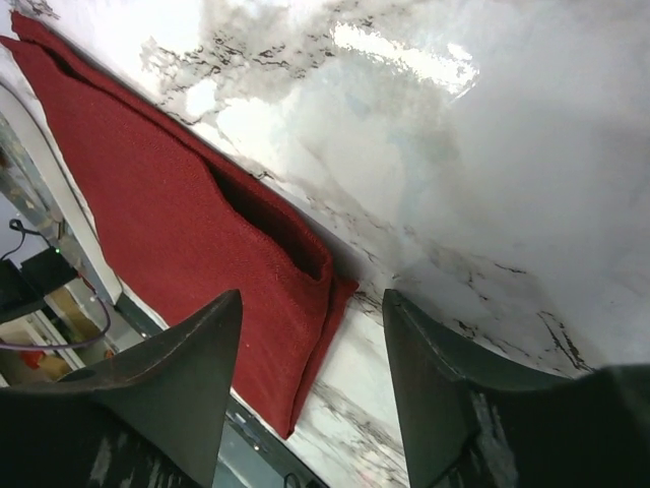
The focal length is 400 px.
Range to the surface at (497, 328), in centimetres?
12.5 cm.
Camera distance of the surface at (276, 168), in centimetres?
15.2 cm.
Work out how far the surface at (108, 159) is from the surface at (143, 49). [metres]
0.108 m.
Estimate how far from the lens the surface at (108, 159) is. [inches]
9.8 in.
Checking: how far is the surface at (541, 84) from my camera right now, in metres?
0.079 m.
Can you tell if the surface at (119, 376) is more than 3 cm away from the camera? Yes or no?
Yes.
